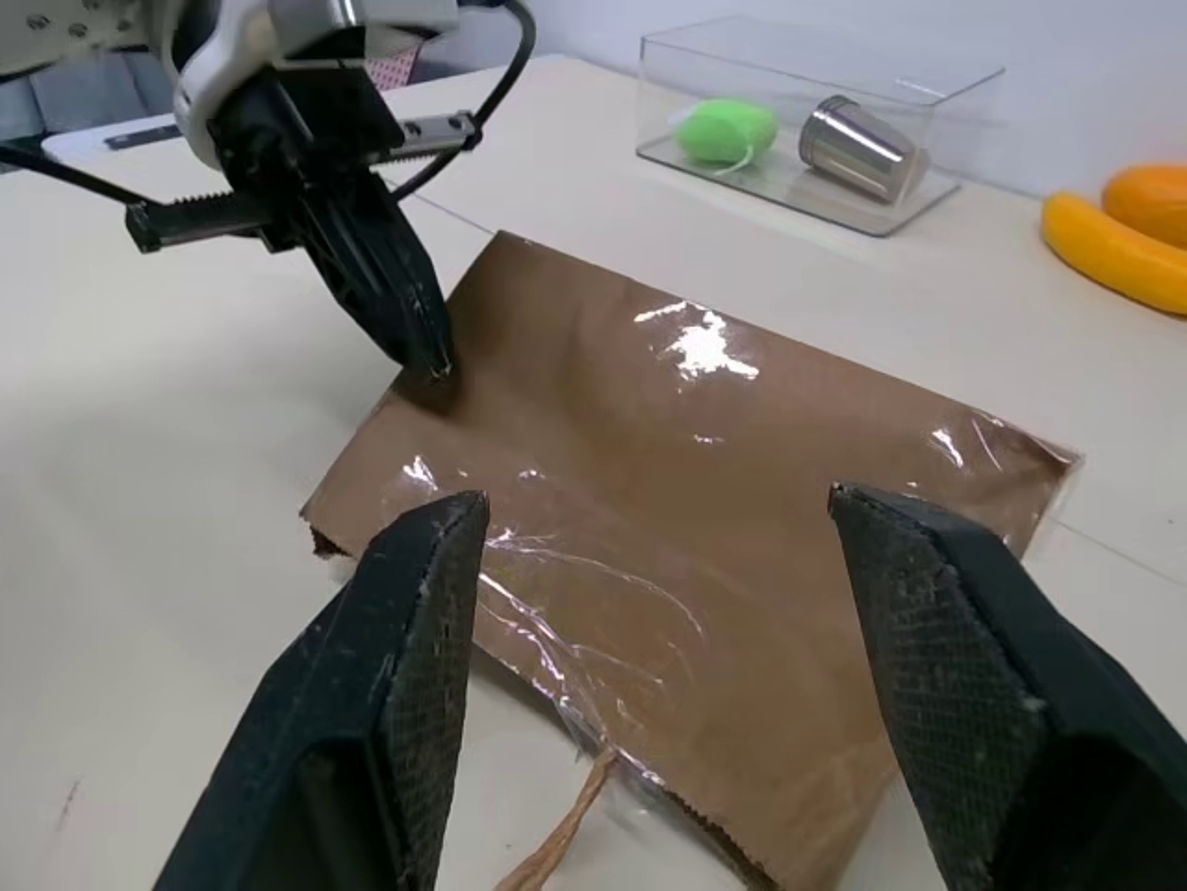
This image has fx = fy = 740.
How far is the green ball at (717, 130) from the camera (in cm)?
61.2
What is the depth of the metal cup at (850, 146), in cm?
59.9
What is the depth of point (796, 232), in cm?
53.9
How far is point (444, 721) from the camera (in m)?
0.07
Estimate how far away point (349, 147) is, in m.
0.23
